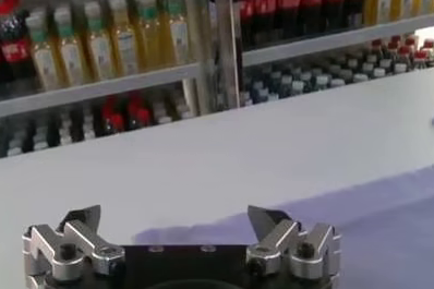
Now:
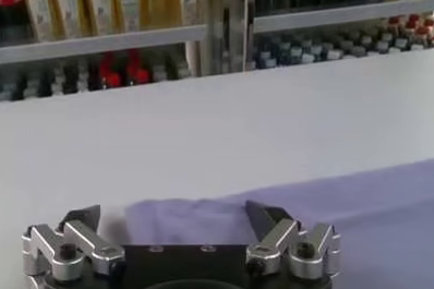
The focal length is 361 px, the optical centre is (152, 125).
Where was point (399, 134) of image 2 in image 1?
[363, 156]
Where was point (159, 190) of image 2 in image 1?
[161, 220]
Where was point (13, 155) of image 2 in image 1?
[35, 199]
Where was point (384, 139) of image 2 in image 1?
[350, 161]
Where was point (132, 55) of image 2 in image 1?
[133, 95]
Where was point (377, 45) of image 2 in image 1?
[363, 67]
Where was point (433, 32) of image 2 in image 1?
[415, 50]
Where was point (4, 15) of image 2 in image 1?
[13, 70]
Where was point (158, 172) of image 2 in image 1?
[159, 205]
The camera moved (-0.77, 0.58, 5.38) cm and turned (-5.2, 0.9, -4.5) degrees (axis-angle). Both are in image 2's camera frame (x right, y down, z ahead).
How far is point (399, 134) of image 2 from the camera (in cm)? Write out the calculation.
Match in image 1: (363, 156)
Lens distortion: small
Without the rotation = (363, 156) rotated by (5.2, -0.9, 4.5) degrees = (353, 139)
Disparity in x = 353 − 399 = -46 px
Pixels from centre = 353 − 152 = 201 px
Depth = (focal length × move right − pixels from centre × move ahead) / disparity = (361 × (-0.77) − 201 × 5.38) / (-46) = (-277.97 − 1081.38) / (-46) = -1359.35 / (-46) = 29.6 cm
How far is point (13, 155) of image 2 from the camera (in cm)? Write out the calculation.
Match in image 1: (35, 199)
Lens distortion: small
Without the rotation = (35, 199) rotated by (5.2, -0.9, 4.5) degrees = (26, 156)
Disparity in x = 26 − 13 = 13 px
Pixels from centre = 26 − 152 = -126 px
Depth = (focal length × move right − pixels from centre × move ahead) / disparity = (361 × (-0.77) − (-126) × 5.38) / 13 = (-277.97 − (-677.88)) / 13 = 399.91 / 13 = 30.8 cm
